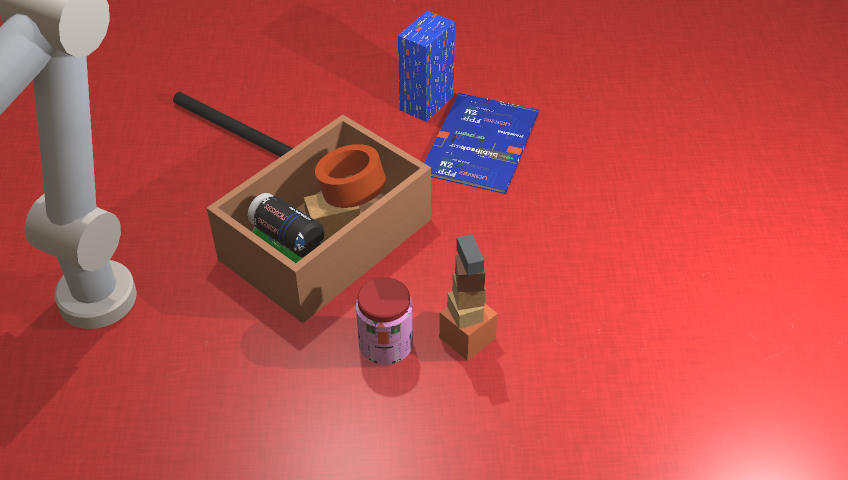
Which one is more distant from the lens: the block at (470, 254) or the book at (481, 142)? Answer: book
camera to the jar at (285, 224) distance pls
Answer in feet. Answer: 5.2
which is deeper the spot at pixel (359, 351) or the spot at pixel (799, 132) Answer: spot at pixel (799, 132)
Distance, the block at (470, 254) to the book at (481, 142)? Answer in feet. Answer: 1.6
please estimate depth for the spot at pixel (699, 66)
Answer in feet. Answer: 6.7
